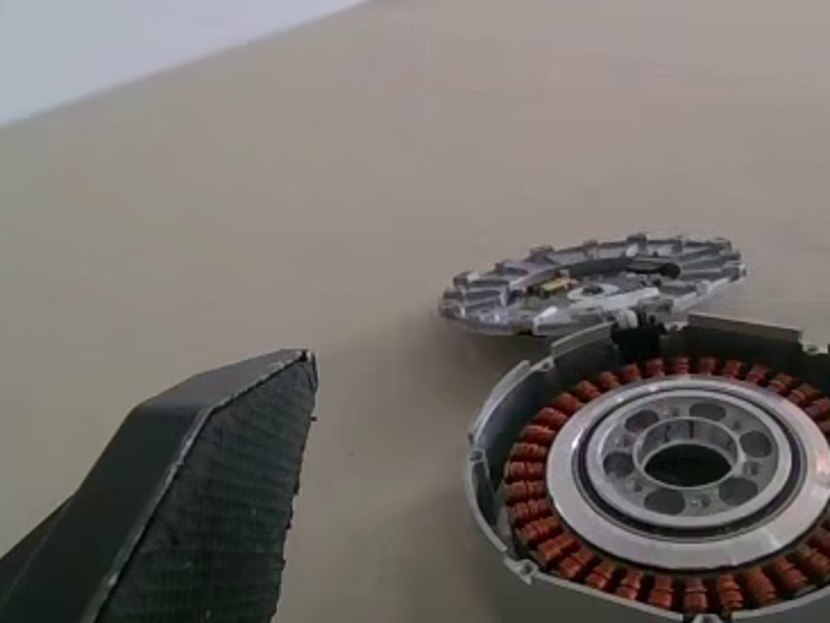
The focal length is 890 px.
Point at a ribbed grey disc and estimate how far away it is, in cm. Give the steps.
Location: (561, 288)
Opposite edges: (440, 306), (743, 264)
Span in the image = √((743 − 440)² + (306 − 264)²) = 306 px
True span ≈ 8.7 cm
Depth = focal length × true span / span in the image = 890 × 8.7 / 306 = 25.3 cm
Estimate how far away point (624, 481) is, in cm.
17.4
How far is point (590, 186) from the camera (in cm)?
35.3
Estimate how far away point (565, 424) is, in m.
0.19
